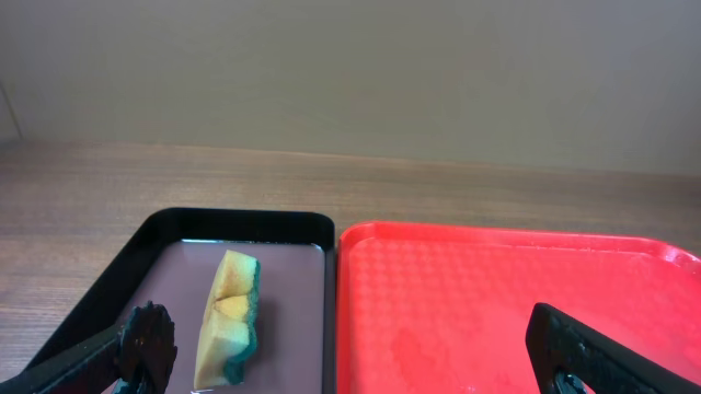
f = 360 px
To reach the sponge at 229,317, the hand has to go left.
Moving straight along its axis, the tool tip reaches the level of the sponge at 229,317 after 12 cm.
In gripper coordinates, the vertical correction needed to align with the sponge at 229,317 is 11 cm down.
